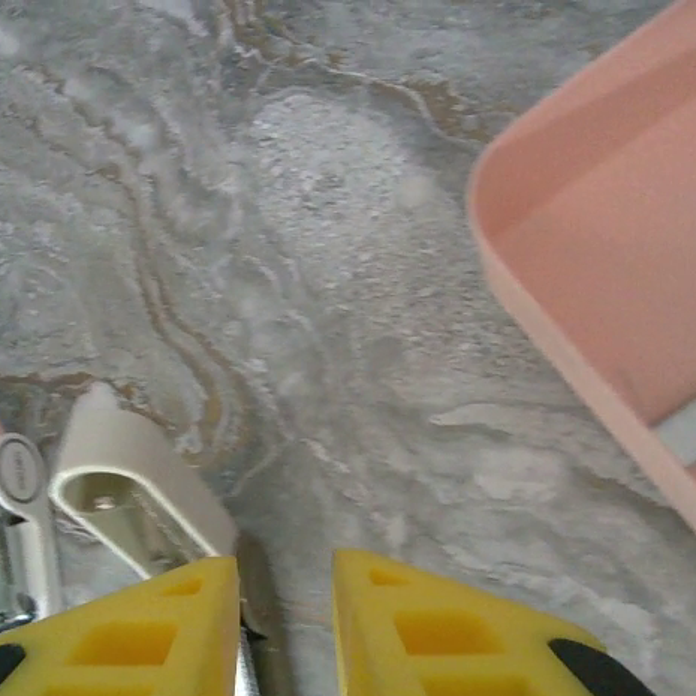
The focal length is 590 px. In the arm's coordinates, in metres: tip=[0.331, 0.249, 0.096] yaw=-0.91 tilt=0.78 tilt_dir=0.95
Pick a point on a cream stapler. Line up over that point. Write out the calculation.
Cream stapler: at (135, 496)
Where the gripper would land: (360, 562)
Error right in the picture ≈ -0.039 m
Error up in the picture ≈ 0.016 m
Picture right, in the arm's axes = (cos(yaw), sin(yaw)) = (cos(-0.91), sin(-0.91)) = (0.614, -0.790)
Picture up, in the arm's axes = (-sin(yaw), cos(yaw)) = (0.790, 0.614)
Move = error right * picture right + error up * picture up = -0.039 * (0.614, -0.790) + 0.016 * (0.790, 0.614) = (-0.011, 0.041) m
Target = tip + move = (0.331, 0.249) + (-0.011, 0.041) = (0.320, 0.290) m
Length of the move = sqrt((-0.011)^2 + 0.041^2) = 0.042 m
Lined up before the move (within 0.02 m)? 0.042 >= 0.02, so no
